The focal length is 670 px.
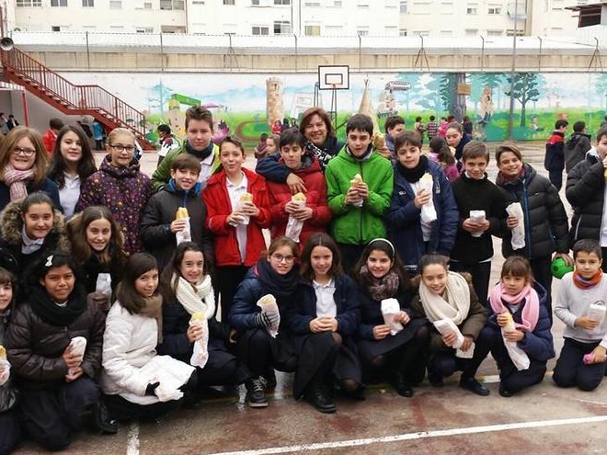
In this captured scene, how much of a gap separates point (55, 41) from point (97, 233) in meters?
30.2

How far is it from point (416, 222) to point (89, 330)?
2.70 metres

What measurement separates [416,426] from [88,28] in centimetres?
4713

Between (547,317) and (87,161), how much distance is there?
3821mm

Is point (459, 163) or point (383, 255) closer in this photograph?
point (383, 255)

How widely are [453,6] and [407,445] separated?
5557cm

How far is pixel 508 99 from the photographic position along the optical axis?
35528 mm

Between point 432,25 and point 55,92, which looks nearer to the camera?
point 55,92

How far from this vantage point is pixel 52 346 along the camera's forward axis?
4.35m

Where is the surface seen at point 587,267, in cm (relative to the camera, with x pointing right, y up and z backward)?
(220, -31, -524)

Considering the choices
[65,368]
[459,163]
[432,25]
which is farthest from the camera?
[432,25]

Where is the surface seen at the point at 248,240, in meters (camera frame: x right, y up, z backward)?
(-0.44, -0.10, -5.43)

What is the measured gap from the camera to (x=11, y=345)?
427 cm

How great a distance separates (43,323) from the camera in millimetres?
4323

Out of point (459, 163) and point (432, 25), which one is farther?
point (432, 25)

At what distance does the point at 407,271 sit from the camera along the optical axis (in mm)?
5536

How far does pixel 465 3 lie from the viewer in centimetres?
5493

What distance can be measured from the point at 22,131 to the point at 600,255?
446cm

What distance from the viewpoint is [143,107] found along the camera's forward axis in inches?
1226

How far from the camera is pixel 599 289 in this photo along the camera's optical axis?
5338 millimetres

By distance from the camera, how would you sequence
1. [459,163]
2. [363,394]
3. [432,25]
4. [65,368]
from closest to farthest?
[65,368], [363,394], [459,163], [432,25]

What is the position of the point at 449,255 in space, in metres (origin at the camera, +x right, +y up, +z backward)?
(1.24, -0.24, -5.75)

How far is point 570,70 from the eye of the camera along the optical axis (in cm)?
3560
